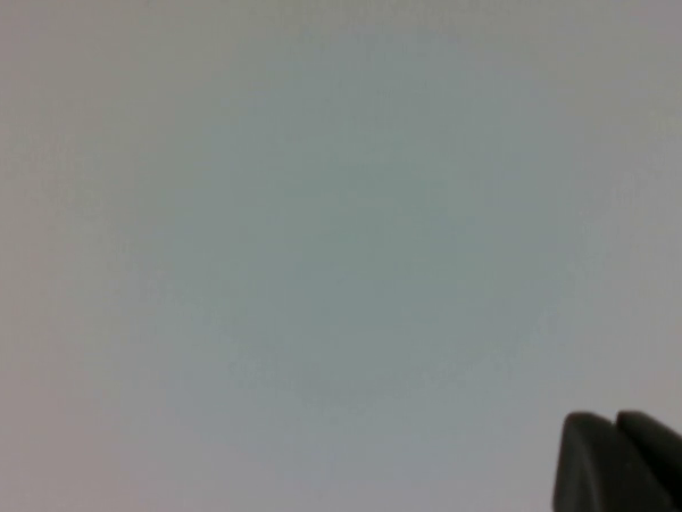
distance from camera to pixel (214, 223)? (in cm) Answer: 44.2 centimeters
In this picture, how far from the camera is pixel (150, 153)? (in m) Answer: 0.437 meters
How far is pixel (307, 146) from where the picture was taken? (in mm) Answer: 428 millimeters
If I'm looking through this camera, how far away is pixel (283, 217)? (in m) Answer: 0.437 meters
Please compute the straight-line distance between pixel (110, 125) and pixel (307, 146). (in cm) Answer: 12.6 centimeters
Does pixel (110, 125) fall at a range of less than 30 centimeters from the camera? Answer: No
